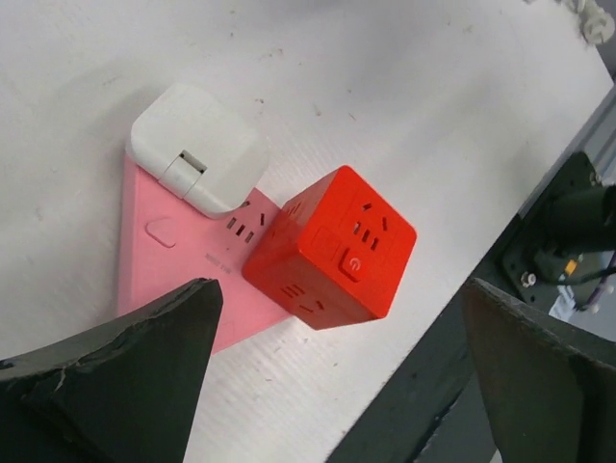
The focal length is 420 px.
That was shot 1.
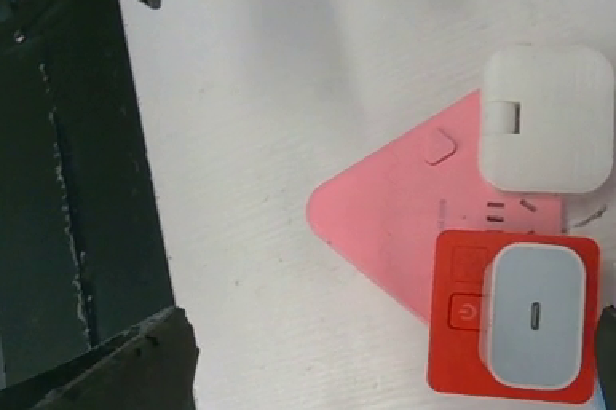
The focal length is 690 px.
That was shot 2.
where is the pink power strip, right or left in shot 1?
left
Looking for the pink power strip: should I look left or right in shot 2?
right
